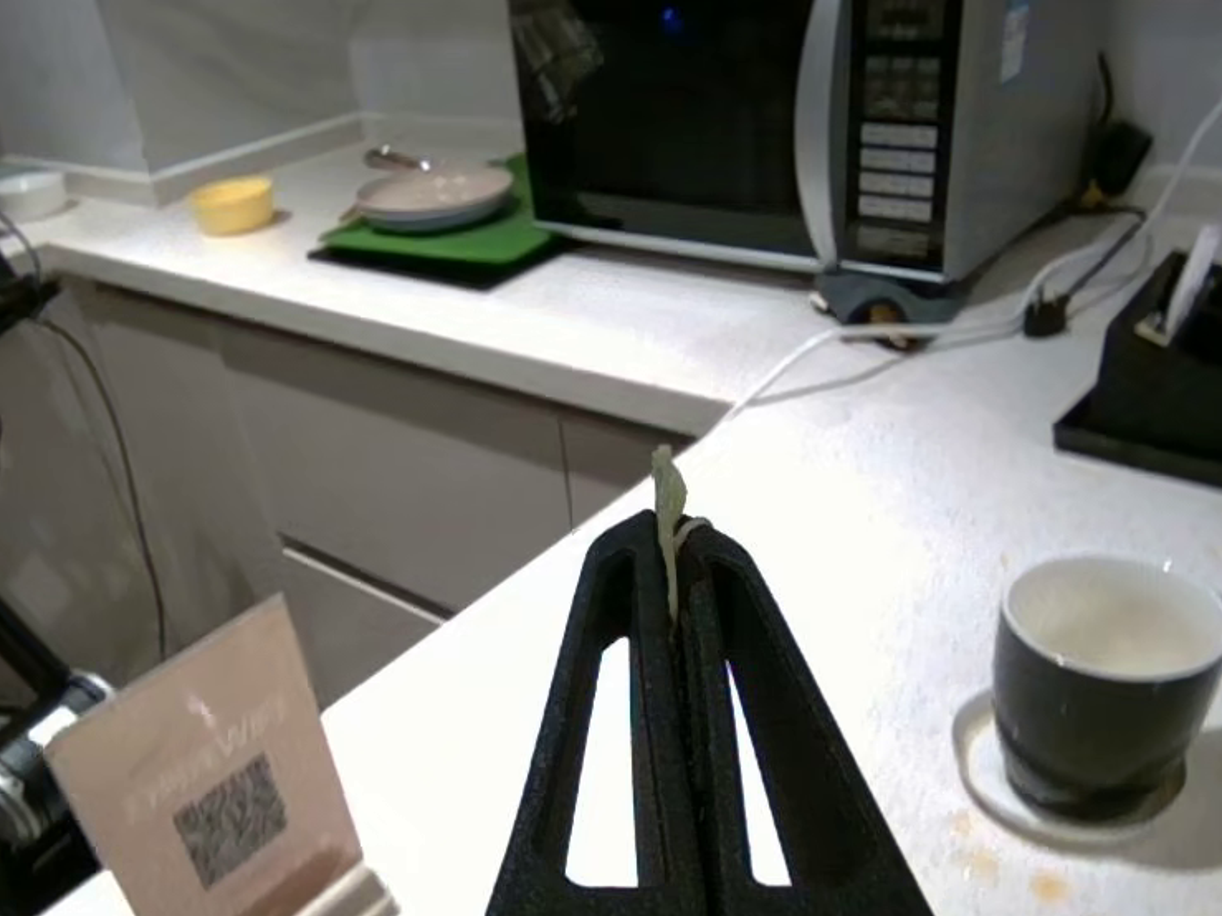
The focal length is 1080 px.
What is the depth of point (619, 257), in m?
1.164
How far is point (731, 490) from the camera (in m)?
0.748
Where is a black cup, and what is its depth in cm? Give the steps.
Position in the image: (1120, 634)
Edge pixels: (1042, 807), (1146, 562)
Span in the image = sqrt((1146 - 1042)^2 + (807 - 562)^2) = 266 px
True span: about 11.8 cm
Distance from the camera = focal length * true span / span in the image = 1080 * 11.8 / 266 = 47.9 cm
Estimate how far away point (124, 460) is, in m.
1.745
